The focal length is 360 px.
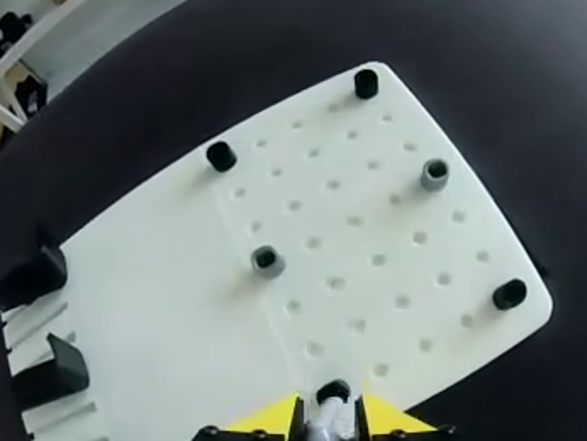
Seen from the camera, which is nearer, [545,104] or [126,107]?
[545,104]

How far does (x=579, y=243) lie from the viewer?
131mm

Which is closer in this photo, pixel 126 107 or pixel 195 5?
pixel 126 107

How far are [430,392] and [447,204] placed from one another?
8.1 centimetres

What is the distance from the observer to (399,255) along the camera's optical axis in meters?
0.145

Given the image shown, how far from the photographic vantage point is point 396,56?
7.55 inches

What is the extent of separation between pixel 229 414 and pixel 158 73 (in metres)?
0.225

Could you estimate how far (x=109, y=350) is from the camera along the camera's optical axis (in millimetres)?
158

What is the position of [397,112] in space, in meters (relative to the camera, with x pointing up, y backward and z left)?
(0.055, -0.170, -0.051)

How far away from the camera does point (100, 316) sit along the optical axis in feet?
0.546

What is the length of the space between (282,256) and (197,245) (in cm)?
4.3

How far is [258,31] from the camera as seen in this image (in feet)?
0.740

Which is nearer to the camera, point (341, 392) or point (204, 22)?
point (341, 392)

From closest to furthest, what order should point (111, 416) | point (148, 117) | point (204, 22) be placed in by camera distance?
point (111, 416)
point (148, 117)
point (204, 22)

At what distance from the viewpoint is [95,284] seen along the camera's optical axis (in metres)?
0.174

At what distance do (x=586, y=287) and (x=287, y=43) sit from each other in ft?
0.722

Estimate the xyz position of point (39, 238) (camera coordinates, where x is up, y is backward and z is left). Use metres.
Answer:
(-0.004, -0.152, 0.132)

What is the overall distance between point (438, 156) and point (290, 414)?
128mm

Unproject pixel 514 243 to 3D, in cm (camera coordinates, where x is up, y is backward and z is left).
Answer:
(-0.8, -13.5, -9.6)

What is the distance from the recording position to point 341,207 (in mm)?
158

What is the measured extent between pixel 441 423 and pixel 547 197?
0.386ft

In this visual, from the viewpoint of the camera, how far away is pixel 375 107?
0.571 ft

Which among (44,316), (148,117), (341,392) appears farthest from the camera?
(148,117)
